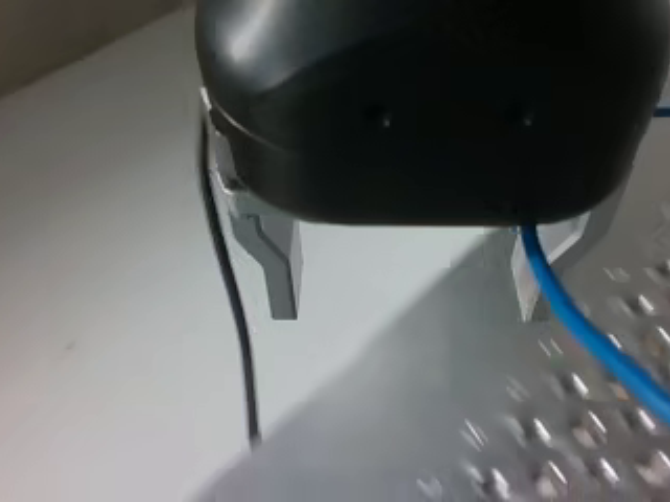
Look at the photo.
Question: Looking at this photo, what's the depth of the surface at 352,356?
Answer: 21 centimeters

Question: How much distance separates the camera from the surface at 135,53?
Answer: 44 centimeters

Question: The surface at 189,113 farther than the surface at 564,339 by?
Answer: 17 centimeters

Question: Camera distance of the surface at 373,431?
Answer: 19 centimeters

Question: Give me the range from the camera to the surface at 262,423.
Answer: 20 centimeters

